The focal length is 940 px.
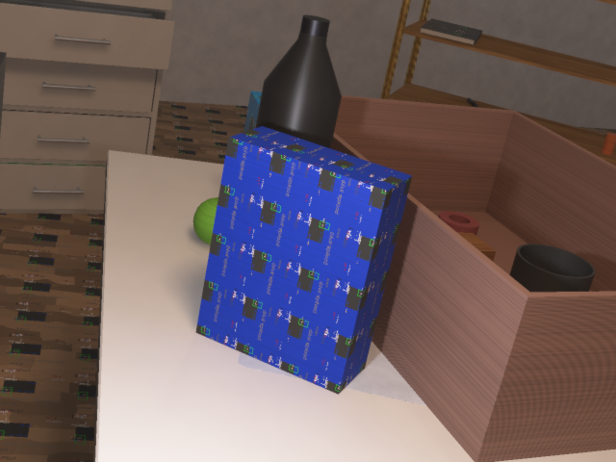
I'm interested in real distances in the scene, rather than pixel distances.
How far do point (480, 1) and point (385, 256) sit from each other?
13.021ft

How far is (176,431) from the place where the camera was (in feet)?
2.65

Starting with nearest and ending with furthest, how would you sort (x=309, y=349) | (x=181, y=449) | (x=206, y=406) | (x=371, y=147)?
(x=181, y=449) < (x=206, y=406) < (x=309, y=349) < (x=371, y=147)

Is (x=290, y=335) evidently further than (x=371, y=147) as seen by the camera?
No

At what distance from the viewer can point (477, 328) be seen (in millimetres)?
850

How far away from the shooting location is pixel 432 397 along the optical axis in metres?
0.92

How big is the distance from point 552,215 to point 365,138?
29.2 centimetres

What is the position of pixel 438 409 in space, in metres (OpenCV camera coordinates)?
(0.126, 0.172, 0.906)

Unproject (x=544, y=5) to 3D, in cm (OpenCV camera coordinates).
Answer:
(120.3, -115.0, 479.6)

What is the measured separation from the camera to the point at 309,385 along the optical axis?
36.15 inches

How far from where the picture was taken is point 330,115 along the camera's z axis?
102.8cm

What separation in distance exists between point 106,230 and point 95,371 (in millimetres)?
956

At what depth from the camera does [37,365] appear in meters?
2.02

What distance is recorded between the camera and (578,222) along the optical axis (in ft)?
4.28

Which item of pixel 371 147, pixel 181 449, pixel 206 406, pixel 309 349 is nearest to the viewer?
pixel 181 449

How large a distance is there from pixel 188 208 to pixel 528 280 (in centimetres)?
48.2

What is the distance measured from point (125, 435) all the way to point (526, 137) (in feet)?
2.78

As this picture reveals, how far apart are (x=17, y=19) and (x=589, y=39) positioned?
11.431 feet

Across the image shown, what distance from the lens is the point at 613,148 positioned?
7.779ft

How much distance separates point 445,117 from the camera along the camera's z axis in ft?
4.59

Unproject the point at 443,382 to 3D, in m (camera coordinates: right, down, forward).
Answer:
(0.129, 0.145, 0.900)

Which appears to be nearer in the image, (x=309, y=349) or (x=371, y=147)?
(x=309, y=349)
